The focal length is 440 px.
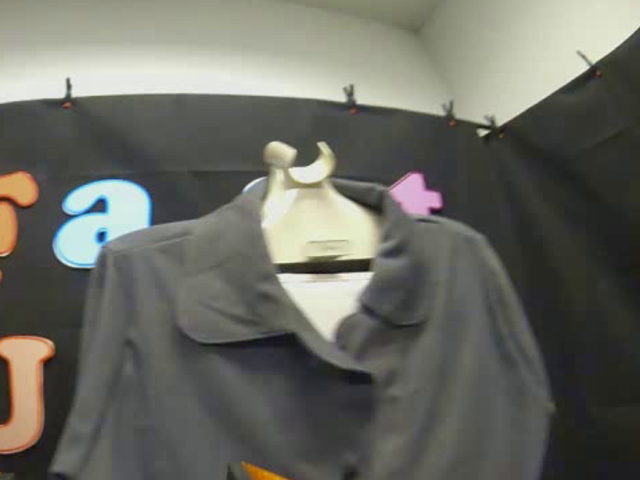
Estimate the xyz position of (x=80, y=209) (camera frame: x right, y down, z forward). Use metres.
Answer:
(-0.542, -0.092, 0.908)

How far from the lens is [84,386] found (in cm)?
27.2

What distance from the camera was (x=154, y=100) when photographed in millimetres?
1110

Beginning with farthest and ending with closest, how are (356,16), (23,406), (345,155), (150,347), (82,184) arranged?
(356,16), (345,155), (82,184), (23,406), (150,347)

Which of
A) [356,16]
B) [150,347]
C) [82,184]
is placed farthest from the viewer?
[356,16]

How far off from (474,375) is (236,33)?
1944 millimetres

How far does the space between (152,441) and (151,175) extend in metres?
0.86

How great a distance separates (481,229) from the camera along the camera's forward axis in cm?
126.7

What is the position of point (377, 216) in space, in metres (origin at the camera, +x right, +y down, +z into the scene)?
(0.060, -0.027, 0.445)

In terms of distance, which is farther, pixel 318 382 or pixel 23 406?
pixel 23 406

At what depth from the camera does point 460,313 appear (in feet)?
1.34

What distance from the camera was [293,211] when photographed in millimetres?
420

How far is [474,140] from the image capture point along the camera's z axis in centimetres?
144.0

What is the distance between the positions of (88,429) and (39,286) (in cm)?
72.1

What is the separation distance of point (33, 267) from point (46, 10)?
153.9 centimetres

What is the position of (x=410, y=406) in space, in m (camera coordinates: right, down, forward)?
(0.089, 0.152, 0.352)

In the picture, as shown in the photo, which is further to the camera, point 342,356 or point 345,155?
point 345,155

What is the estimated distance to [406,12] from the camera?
7.691ft

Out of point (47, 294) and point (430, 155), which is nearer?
point (47, 294)

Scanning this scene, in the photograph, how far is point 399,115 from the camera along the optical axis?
136.6 centimetres

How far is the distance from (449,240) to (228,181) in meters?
0.73

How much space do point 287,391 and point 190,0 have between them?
7.112 ft

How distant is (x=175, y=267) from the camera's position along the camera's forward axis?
1.138 feet
